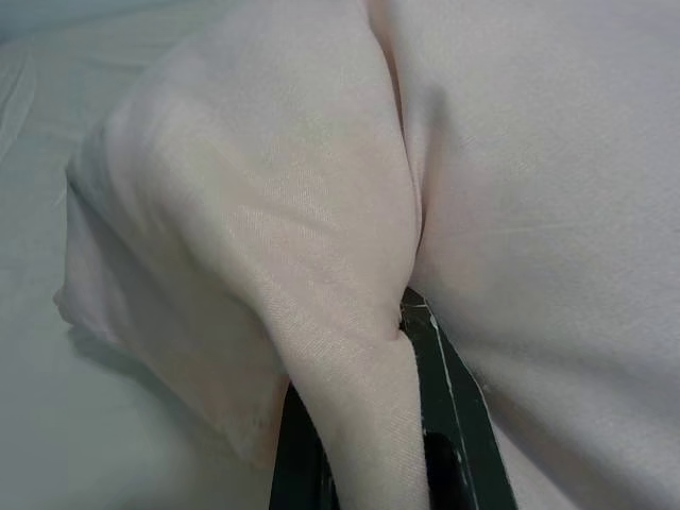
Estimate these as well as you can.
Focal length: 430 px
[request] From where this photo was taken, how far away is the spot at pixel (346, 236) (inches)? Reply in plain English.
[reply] Looks like 3.2 inches.
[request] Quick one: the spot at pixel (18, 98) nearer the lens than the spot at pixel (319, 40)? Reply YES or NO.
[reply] NO
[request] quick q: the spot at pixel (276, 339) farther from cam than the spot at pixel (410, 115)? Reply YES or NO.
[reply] NO
